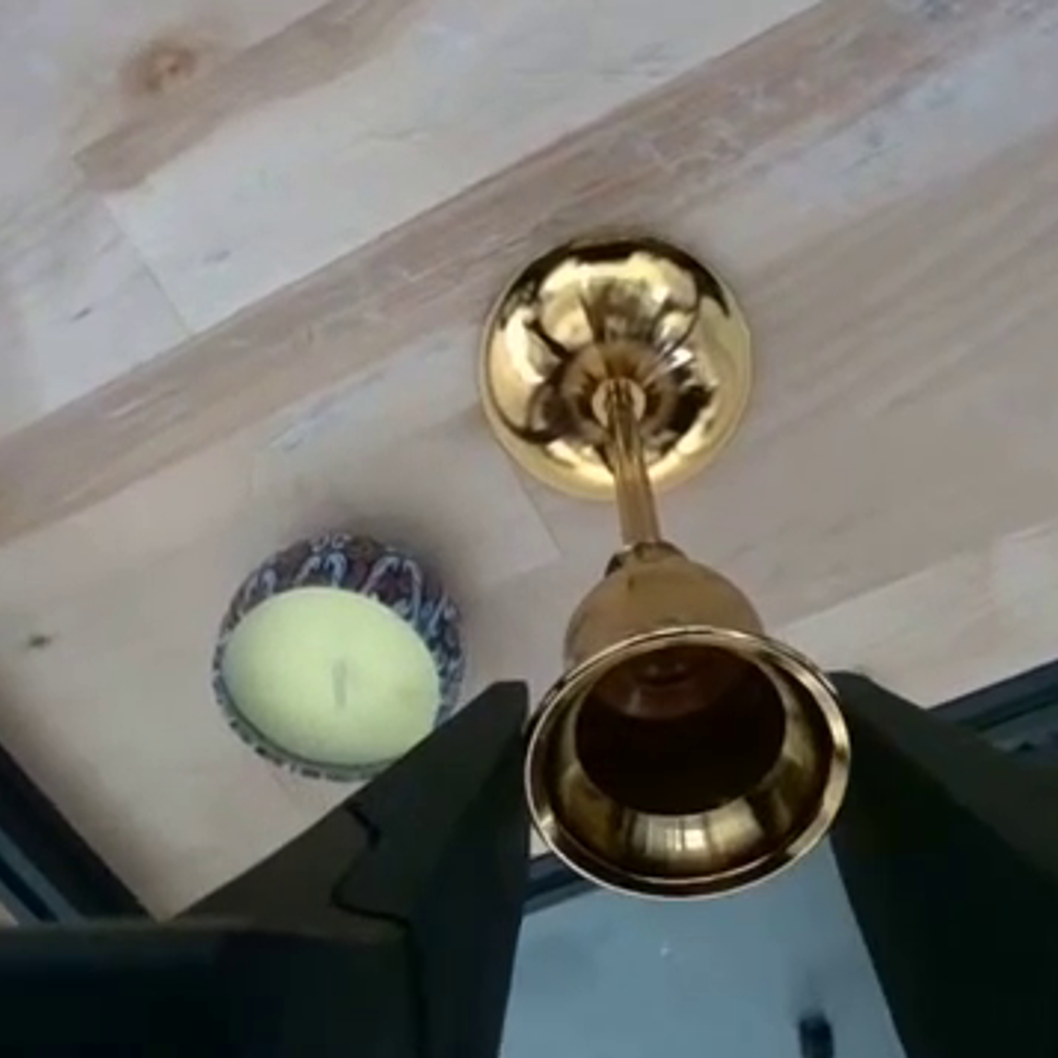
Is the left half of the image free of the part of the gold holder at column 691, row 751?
Yes.
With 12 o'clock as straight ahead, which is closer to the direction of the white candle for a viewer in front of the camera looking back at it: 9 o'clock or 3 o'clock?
3 o'clock.
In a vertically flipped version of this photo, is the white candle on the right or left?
Left.
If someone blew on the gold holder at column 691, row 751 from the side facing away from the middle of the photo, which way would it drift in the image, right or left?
Left.
